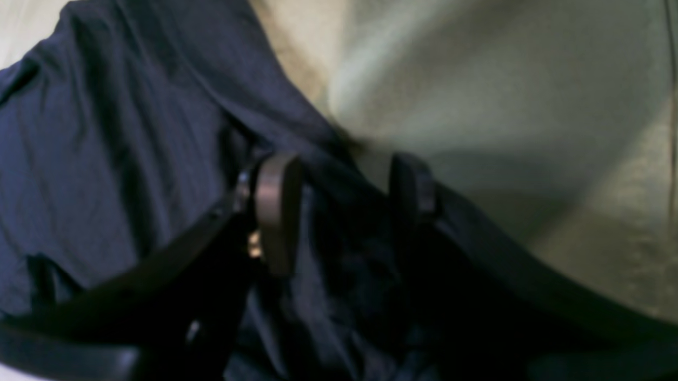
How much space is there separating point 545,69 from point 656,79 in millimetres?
36

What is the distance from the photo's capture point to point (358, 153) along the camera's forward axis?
0.132 metres

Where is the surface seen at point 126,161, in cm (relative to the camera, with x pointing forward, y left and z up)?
(17.4, 12.5, 1.7)

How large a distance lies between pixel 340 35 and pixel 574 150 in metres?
0.112

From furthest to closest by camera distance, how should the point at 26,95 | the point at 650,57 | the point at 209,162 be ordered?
the point at 26,95
the point at 209,162
the point at 650,57

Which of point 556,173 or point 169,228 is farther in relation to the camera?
point 169,228

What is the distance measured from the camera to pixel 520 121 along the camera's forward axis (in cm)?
11.7

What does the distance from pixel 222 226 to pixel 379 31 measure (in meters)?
0.113

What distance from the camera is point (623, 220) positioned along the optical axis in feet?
0.346

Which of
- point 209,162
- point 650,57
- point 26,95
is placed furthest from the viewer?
point 26,95

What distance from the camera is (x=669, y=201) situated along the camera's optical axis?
0.332ft

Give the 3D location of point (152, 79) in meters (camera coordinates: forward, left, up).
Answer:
(0.169, 0.106, 0.064)

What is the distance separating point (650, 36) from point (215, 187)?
0.189m

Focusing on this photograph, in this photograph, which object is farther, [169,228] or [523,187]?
[169,228]

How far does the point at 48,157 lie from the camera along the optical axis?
197mm

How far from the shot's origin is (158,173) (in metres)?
0.166

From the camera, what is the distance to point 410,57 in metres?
0.132

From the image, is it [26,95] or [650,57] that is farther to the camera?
[26,95]

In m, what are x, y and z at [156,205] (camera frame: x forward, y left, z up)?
(0.166, 0.102, -0.008)

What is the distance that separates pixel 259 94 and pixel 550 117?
127mm

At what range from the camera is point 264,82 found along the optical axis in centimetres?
14.5

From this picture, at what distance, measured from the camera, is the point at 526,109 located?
11.7 cm
